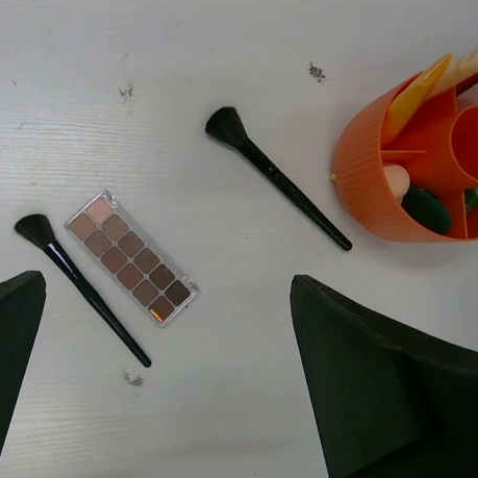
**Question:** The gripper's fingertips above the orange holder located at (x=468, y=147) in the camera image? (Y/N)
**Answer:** N.

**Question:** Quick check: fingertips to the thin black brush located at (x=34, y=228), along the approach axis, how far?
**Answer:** Approximately 14.9 cm.

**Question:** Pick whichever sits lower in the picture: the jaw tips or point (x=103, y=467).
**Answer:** Point (x=103, y=467).

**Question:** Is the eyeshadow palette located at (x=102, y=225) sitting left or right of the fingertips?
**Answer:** Left.

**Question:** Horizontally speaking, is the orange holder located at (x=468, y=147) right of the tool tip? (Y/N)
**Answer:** Y.

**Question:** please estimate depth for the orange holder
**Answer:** Approximately 34.6 cm.

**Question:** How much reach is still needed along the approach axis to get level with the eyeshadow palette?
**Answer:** Approximately 16.2 cm.

